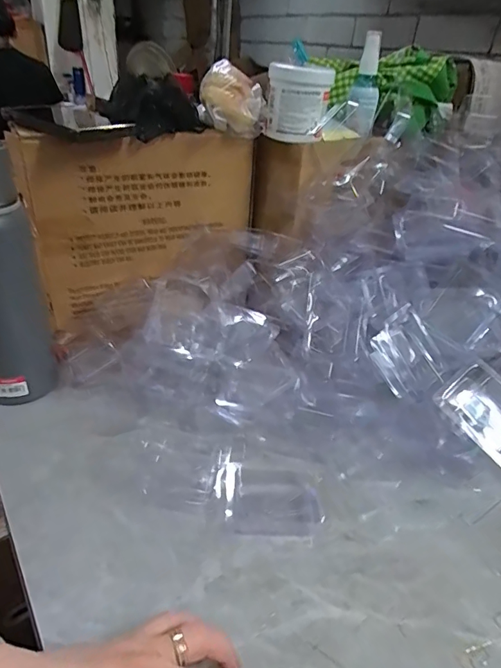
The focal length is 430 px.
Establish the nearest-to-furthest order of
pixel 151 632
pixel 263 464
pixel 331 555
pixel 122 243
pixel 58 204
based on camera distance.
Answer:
pixel 151 632 < pixel 331 555 < pixel 263 464 < pixel 58 204 < pixel 122 243

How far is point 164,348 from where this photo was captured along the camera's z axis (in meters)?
0.507

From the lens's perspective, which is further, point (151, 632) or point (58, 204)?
point (58, 204)

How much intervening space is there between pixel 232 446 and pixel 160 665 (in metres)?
0.222

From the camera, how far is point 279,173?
566 mm

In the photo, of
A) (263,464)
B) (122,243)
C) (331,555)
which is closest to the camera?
(331,555)

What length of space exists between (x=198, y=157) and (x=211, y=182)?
36 millimetres

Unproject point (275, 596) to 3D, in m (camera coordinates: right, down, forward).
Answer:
(0.020, 0.206, 0.341)

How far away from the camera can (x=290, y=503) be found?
1.354ft

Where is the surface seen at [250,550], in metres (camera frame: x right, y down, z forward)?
(0.000, 0.185, 0.371)

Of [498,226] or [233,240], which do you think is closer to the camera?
[498,226]

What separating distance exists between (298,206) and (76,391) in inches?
14.07

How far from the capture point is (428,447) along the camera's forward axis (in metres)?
0.471

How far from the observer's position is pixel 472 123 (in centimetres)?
66.2

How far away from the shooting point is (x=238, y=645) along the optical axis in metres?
0.310

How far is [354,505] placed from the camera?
0.417m

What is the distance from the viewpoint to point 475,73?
2.063 ft

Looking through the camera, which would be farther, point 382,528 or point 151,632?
point 382,528

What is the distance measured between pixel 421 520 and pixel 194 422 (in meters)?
0.244

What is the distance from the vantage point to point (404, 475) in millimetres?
449

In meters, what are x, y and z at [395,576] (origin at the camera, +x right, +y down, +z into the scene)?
(0.121, 0.203, 0.363)

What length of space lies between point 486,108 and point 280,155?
0.343m

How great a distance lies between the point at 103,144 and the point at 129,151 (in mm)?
31
